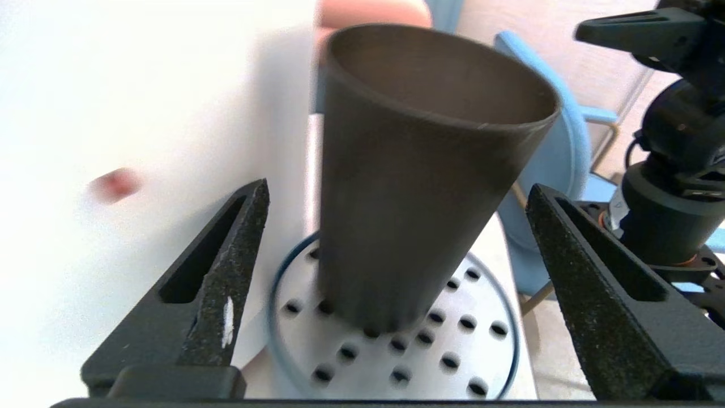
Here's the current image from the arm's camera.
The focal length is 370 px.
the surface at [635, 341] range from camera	72 mm
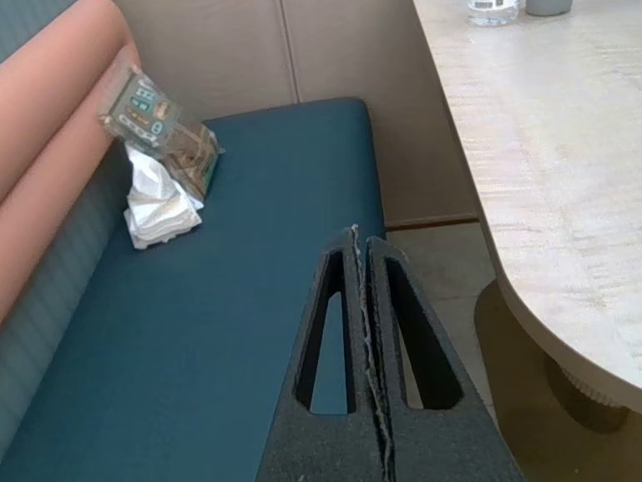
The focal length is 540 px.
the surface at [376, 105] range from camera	1609 mm
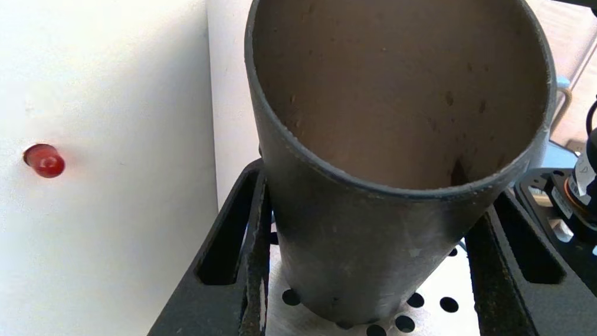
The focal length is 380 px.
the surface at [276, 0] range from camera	121 mm
